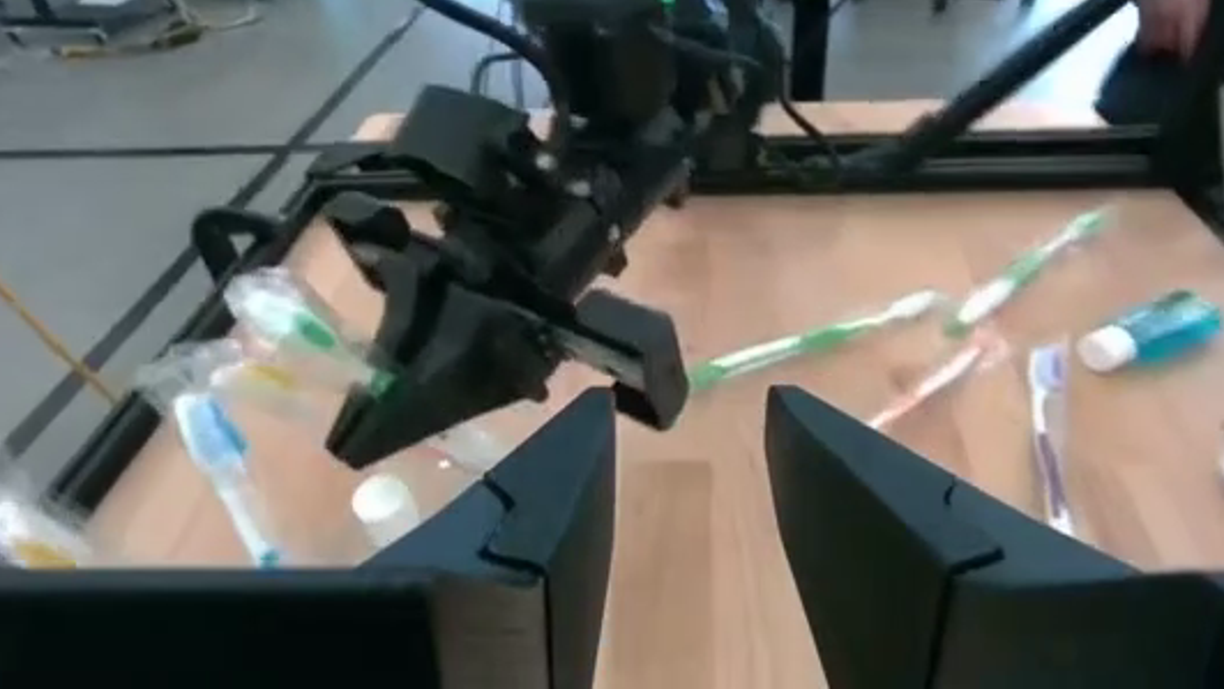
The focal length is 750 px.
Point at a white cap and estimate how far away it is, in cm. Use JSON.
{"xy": [383, 503], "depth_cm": 29.3}
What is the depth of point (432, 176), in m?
0.27
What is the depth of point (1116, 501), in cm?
37.5
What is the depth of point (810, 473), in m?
0.09
